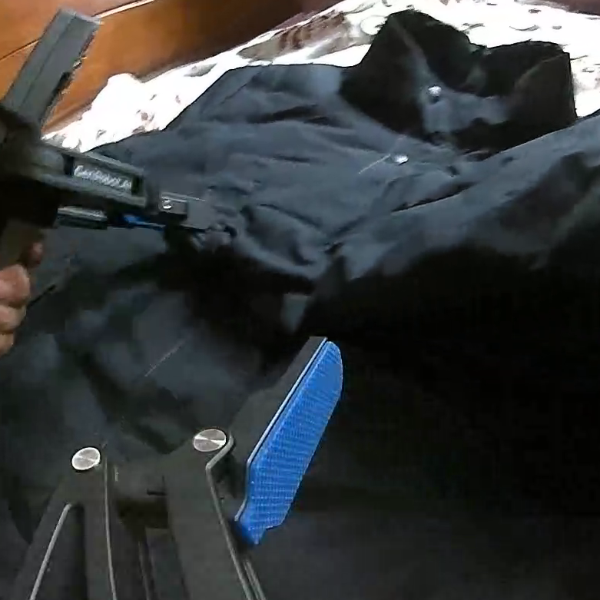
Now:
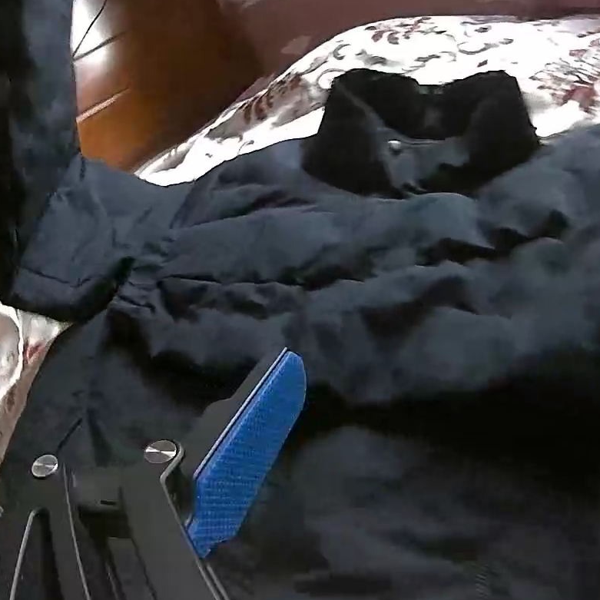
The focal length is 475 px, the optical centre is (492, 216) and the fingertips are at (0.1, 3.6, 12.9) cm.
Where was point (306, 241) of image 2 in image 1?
[334, 164]
